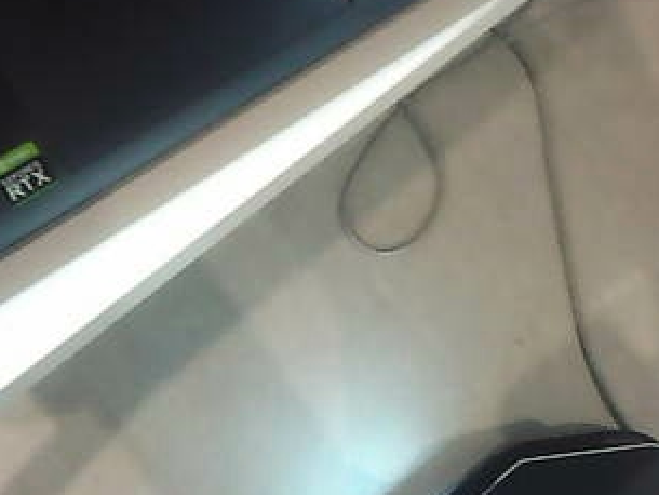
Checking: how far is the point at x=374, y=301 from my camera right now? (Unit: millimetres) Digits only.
1111
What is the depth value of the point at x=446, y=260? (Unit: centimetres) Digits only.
113.1
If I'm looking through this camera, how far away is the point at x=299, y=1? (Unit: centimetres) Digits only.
35.7
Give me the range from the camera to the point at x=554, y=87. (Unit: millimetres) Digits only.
1202
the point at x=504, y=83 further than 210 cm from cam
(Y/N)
N
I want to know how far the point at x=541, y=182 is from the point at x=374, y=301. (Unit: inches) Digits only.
9.9
